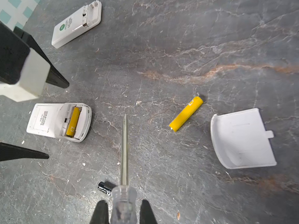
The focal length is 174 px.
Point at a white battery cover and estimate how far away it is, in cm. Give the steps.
Pixel: (242, 138)
Edges: (240, 111), (245, 168)
Apparent size = √((245 − 240)² + (168 − 111)²) = 57 px
Physical size ≈ 5.0 cm
Distance = focal length × physical size / apparent size = 174 × 5.0 / 57 = 15.3 cm
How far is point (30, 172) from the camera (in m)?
0.30
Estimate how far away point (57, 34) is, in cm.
37.6
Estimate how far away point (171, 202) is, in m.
0.17
